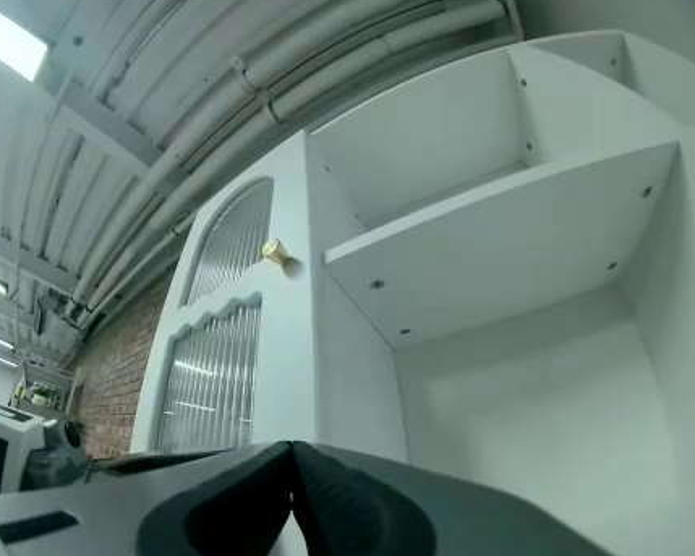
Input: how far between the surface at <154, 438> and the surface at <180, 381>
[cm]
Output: Roughly 8.0 centimeters
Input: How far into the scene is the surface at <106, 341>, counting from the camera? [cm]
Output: Roughly 141.5 centimeters
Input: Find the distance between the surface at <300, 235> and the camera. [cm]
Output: Roughly 23.6 centimeters
